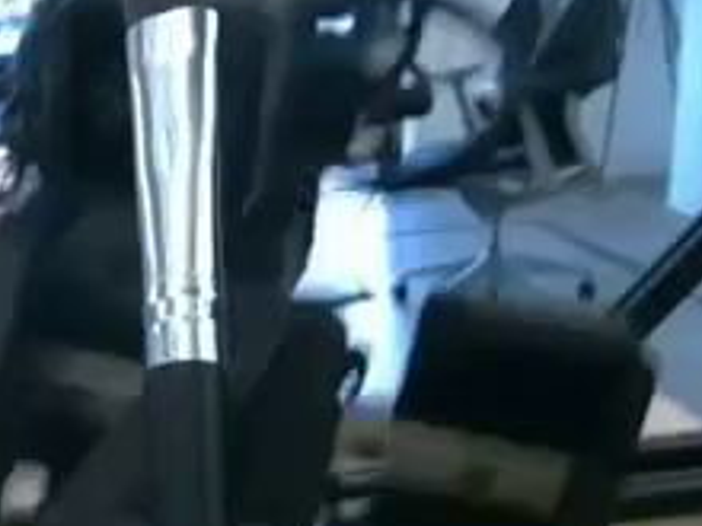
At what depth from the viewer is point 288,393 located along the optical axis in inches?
7.68

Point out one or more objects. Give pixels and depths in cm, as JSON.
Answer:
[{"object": "makeup brush", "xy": [173, 189], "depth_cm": 10.2}]

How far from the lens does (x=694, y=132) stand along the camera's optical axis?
4198 millimetres

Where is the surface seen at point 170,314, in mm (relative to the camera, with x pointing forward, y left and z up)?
(98, 17, -5)

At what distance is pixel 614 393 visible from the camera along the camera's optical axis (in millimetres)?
190

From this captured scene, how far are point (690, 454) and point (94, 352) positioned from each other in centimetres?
58.8

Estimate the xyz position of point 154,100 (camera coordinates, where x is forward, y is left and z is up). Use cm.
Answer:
(10.5, 2.0, 1.6)

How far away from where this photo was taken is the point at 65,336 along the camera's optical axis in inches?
7.35

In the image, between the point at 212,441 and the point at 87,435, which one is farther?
the point at 87,435

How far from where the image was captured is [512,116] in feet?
11.99

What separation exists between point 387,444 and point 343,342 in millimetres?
21

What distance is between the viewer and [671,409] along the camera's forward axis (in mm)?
780

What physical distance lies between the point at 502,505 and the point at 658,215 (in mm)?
4227

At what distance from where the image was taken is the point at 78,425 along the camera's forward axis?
0.17m

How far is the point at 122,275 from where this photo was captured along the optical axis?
19.7 centimetres

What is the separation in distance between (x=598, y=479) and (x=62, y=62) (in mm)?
125
